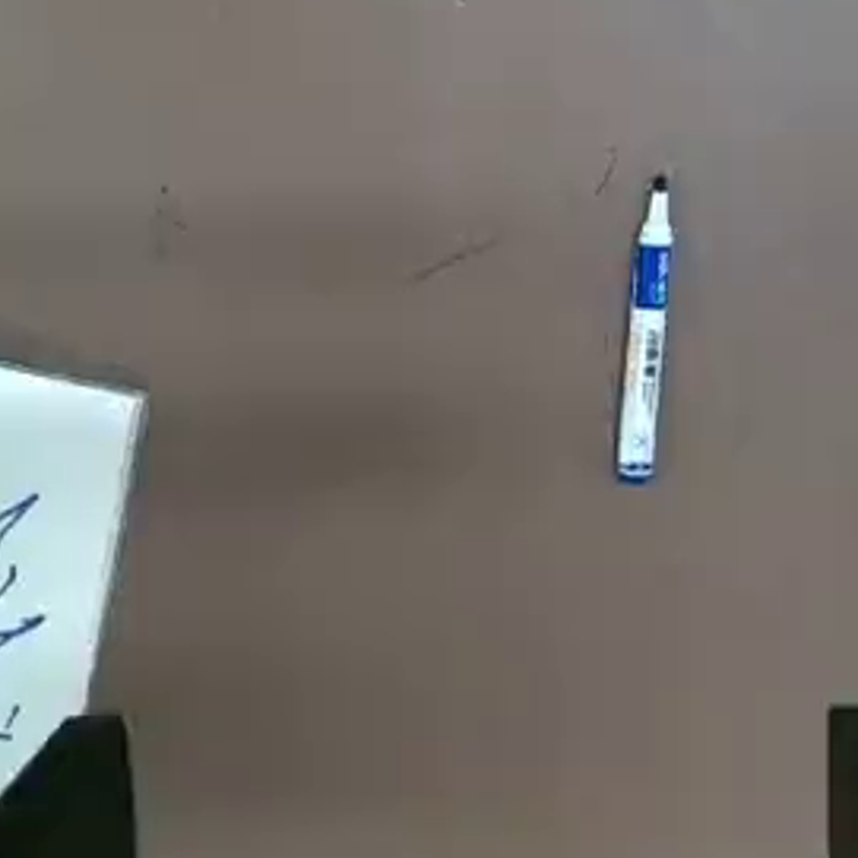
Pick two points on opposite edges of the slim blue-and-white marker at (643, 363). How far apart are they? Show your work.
True size: about 13.6 cm
Endpoints: (633, 483), (661, 177)
Size in pixels = sqrt((661 - 633)^2 + (483 - 177)^2) = 307 px
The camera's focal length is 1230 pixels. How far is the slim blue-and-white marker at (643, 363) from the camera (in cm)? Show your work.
Distance from the camera = focal length * true size / size in pixels = 1230 * 13.6 / 307 = 54.5 cm
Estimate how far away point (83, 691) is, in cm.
56.9
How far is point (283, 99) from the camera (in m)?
0.530
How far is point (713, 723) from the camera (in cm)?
57.4
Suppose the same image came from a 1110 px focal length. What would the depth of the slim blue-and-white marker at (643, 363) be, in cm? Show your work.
Distance from the camera = focal length * true size / size in pixels = 1110 * 13.6 / 307 = 49.2 cm
